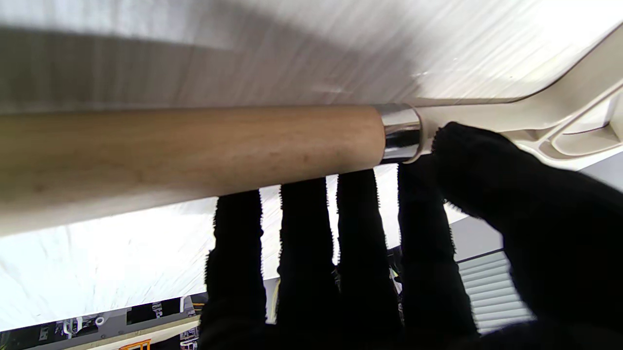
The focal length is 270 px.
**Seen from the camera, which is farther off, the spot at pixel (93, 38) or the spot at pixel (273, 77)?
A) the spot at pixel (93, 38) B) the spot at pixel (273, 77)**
B) the spot at pixel (273, 77)

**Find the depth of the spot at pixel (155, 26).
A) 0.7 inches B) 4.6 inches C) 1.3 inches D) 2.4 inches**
D) 2.4 inches

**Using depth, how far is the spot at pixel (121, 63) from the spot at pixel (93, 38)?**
0.3 inches

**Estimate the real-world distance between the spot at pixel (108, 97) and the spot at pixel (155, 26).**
1.1 inches

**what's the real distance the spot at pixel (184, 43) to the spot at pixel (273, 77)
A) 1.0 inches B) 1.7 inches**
A) 1.0 inches

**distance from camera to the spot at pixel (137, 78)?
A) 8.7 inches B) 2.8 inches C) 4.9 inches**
B) 2.8 inches

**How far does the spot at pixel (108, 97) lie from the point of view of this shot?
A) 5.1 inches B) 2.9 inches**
B) 2.9 inches

